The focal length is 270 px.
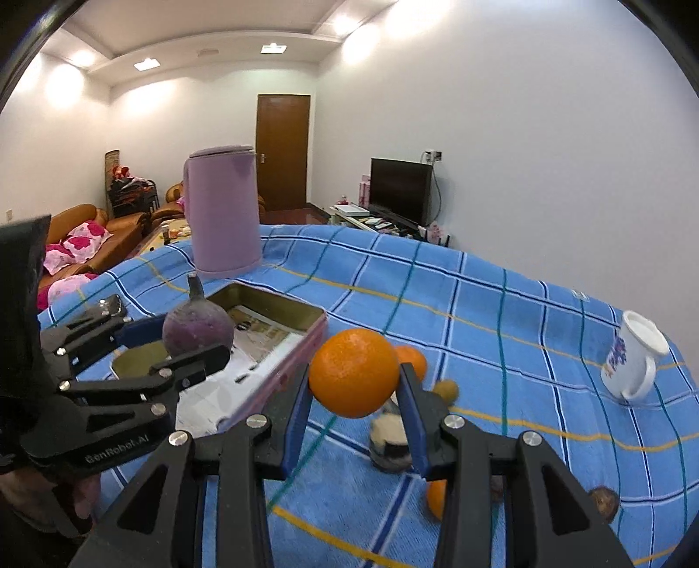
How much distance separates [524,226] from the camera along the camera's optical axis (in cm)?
119.6

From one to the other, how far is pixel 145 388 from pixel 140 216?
3.754 m

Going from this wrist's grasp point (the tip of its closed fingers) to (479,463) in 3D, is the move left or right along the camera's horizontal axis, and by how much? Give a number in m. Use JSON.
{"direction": "right", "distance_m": 0.031}

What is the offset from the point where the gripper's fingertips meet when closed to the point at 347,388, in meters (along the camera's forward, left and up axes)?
(-0.033, 0.003, 0.004)

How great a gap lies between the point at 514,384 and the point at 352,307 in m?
0.238

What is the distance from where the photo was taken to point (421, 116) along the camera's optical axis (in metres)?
1.672

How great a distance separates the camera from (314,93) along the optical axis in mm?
3518

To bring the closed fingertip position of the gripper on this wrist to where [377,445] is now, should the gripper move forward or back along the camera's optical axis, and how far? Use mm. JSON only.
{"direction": "forward", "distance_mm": 35}

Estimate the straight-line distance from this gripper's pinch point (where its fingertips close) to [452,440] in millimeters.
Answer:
69

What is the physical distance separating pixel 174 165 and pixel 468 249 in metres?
4.283

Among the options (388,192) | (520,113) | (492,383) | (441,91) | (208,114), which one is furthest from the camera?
(208,114)

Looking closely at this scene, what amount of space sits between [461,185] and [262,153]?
3.503 m

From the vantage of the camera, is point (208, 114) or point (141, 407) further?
point (208, 114)

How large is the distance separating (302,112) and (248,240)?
4.449m

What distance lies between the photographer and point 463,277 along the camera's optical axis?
1.318 ft

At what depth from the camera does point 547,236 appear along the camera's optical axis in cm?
107.2

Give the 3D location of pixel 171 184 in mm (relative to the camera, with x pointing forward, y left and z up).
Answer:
(3272, 2870, 1859)

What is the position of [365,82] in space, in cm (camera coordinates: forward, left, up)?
(221.3, -14.2, 238.6)

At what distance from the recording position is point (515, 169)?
3.765 ft

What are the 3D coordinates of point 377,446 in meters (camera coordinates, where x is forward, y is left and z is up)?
(0.165, -0.018, -0.100)

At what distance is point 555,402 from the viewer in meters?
0.225

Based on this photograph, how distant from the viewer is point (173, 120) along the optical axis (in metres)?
2.771

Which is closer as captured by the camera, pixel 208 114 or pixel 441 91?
pixel 441 91

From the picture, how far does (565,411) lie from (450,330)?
189 millimetres

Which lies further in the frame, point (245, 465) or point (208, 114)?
point (208, 114)

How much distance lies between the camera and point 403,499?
0.154m

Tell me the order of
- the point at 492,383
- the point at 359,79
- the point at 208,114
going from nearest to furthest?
the point at 492,383 → the point at 359,79 → the point at 208,114
